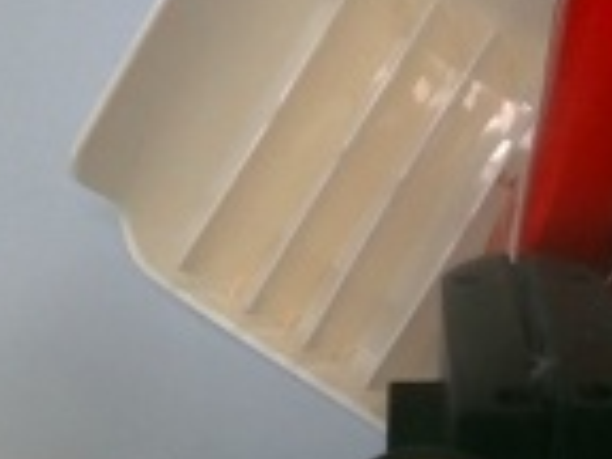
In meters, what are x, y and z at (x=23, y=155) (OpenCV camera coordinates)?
(-0.117, -0.031, 0.411)

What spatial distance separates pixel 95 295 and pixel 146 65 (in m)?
0.122

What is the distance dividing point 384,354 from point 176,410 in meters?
0.107

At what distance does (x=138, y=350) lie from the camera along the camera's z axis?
386 mm

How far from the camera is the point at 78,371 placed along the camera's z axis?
1.286 feet

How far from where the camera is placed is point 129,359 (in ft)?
1.267

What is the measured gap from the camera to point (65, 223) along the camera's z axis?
401 millimetres

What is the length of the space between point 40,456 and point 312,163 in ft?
0.578

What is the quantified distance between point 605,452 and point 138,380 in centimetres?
32.4

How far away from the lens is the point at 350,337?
1.027ft

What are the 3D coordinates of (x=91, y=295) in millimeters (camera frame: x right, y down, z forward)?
(-86, 28, 394)

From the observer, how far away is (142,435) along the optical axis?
38.1 centimetres

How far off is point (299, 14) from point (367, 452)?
0.164 m

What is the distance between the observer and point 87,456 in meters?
0.386

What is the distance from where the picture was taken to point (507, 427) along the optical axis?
8.0cm

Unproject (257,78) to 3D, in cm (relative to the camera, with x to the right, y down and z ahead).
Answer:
(-1.5, -5.2, 32.7)

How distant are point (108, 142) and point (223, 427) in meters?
0.126

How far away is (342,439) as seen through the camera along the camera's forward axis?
35.7cm
